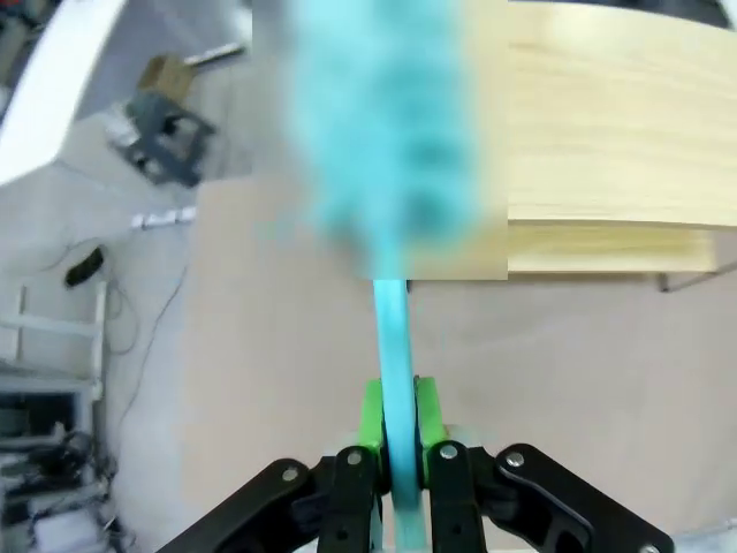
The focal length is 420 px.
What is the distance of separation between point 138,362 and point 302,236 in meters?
1.527

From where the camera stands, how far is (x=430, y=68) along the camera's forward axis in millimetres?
101

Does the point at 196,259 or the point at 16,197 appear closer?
the point at 196,259

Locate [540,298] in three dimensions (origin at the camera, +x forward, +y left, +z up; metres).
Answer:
(0.570, -0.242, -0.023)

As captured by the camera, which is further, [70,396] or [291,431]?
[70,396]

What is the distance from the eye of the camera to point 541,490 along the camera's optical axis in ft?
0.277

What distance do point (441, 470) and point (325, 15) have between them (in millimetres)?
127

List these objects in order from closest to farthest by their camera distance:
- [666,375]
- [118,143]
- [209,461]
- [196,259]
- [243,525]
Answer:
[243,525], [666,375], [209,461], [196,259], [118,143]

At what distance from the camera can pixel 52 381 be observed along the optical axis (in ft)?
4.904

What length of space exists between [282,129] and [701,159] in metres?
1.796

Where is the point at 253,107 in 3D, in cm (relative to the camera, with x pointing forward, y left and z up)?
(185.7, 57.9, 85.3)

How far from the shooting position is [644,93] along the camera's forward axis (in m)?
0.246

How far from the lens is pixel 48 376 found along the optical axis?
1.708 metres

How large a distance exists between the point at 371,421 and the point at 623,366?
55.0cm

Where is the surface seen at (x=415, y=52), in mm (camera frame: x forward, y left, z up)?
(100, -11, 62)

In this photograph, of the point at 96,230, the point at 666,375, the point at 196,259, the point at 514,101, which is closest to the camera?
the point at 514,101

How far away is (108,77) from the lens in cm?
220.2

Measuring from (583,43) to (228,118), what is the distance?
1956mm

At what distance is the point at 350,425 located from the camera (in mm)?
603

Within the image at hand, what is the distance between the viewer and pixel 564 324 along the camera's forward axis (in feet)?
1.825

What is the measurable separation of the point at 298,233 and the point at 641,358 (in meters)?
0.572

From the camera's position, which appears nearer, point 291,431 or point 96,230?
point 291,431

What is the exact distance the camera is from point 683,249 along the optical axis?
0.383m
